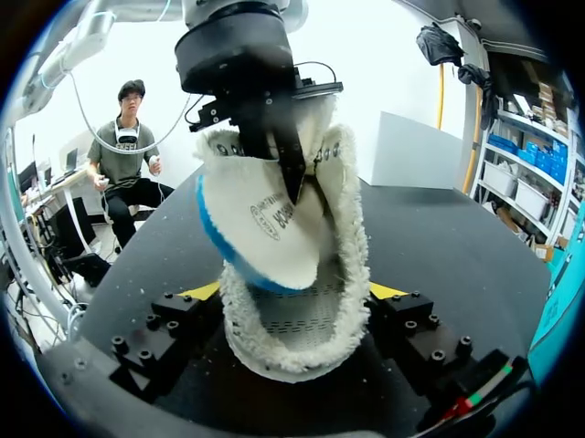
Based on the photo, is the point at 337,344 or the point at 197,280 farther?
the point at 197,280

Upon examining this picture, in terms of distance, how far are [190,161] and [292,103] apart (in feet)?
5.28

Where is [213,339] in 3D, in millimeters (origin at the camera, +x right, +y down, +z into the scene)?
(-48, 73, 90)

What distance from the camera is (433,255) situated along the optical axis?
0.17 m

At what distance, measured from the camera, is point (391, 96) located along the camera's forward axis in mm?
1316

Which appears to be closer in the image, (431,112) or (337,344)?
(337,344)

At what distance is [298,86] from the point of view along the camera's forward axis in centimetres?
12.3

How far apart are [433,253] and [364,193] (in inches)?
6.27

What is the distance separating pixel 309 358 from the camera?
0.207 ft

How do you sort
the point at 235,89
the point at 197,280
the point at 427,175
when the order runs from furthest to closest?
the point at 427,175 → the point at 197,280 → the point at 235,89

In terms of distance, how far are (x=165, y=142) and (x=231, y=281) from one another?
68.26 inches

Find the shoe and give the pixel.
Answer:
(344, 229)

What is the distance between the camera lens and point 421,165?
33.4 cm

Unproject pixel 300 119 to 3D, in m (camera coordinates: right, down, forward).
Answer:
(0.005, -0.081, 0.145)

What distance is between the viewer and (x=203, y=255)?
0.16 m

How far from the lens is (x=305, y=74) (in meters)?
1.20

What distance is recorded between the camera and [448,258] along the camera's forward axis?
0.518ft

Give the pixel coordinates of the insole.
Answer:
(265, 229)
